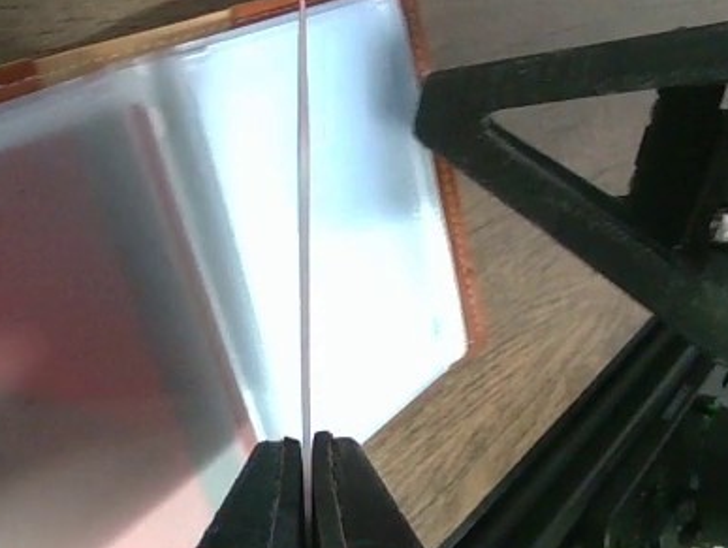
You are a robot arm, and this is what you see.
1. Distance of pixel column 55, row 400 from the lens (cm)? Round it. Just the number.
12
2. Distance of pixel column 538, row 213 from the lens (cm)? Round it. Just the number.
15
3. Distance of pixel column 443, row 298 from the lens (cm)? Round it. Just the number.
20
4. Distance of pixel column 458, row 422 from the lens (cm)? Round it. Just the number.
23
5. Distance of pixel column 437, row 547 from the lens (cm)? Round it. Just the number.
23
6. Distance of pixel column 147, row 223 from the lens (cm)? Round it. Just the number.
13
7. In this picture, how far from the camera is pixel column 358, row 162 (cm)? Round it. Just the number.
17
